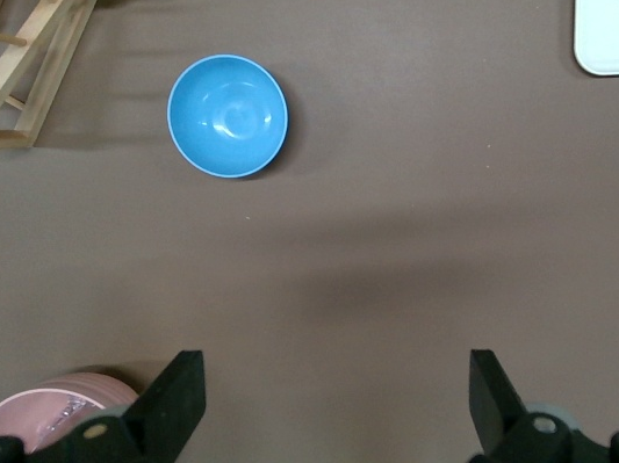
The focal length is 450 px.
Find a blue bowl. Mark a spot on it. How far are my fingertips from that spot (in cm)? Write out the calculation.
Where the fingertips would meet: at (338, 359), depth ≈ 16.4 cm
Blue bowl: at (228, 114), depth ≈ 53.3 cm
Ahead = object depth − fingertip depth = 53.3 − 16.4 = 36.9 cm
Right of the fingertips ≈ -15.5 cm
Down from the fingertips ≈ -15.2 cm
Straight-line distance = √(ahead² + right² + down²) = √(36.9² + (-15.5)² + (-15.2)²) = 42.8 cm
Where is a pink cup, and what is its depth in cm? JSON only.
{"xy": [40, 416], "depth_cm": 56.1}
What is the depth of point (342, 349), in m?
0.579
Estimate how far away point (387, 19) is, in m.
0.522
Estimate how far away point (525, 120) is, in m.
0.533
